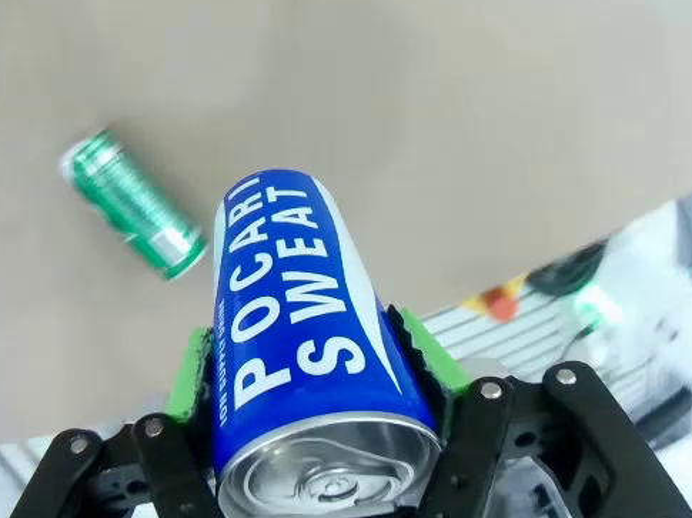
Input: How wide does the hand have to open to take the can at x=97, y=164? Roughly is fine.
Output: 5cm.
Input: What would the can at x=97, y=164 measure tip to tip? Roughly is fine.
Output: 13cm.
